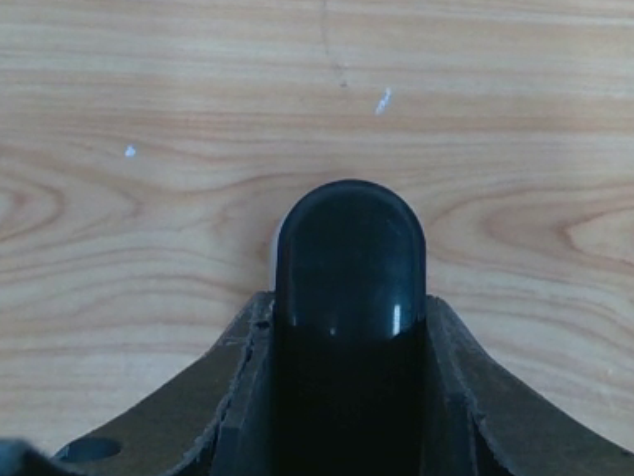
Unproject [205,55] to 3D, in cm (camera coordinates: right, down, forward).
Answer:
(-2.8, -4.6, 18.1)

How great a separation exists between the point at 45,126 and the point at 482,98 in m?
0.110

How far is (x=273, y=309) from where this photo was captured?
0.431 ft

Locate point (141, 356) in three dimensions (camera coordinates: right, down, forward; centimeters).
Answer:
(-4.2, 2.8, 17.4)

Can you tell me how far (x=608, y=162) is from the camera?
182 millimetres

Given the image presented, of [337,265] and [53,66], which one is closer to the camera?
[337,265]

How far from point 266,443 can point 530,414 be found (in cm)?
3.9

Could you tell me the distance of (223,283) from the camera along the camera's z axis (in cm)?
17.6

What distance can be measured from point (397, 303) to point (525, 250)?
0.226 ft

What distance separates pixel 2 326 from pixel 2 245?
19 millimetres

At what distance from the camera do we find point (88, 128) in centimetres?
17.8

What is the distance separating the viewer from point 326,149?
0.180 metres

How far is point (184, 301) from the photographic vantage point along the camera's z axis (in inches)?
6.89

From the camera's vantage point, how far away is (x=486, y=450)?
74mm

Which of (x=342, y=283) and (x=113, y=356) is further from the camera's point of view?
(x=113, y=356)

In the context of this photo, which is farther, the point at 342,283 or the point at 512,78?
the point at 512,78

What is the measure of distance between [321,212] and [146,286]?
6.6cm

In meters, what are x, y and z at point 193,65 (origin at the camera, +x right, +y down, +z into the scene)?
(-0.031, -0.043, 0.181)

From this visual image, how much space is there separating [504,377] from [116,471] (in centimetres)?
5.6

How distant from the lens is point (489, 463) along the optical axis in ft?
0.229

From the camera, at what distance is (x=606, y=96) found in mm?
184
